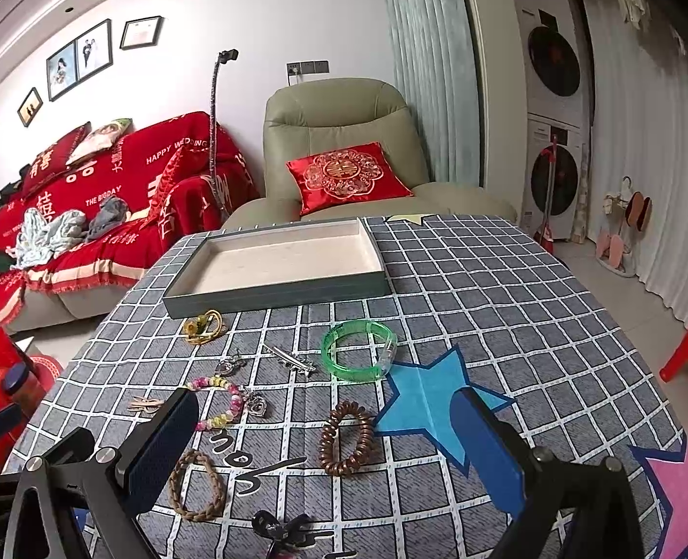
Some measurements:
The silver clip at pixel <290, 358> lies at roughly 277 mm from the camera.
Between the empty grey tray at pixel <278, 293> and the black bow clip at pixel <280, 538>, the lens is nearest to the black bow clip.
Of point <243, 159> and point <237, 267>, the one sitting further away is point <243, 159>.
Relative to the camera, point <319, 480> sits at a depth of 175 mm.
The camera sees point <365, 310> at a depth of 348 mm.
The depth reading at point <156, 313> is 373 mm.
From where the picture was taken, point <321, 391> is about 249 mm away.
